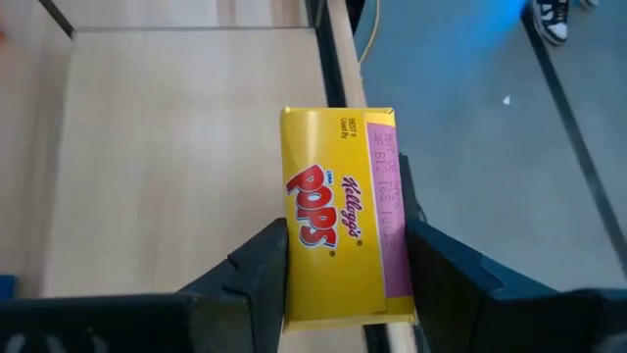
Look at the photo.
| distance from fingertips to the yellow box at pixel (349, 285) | 2.2 centimeters |
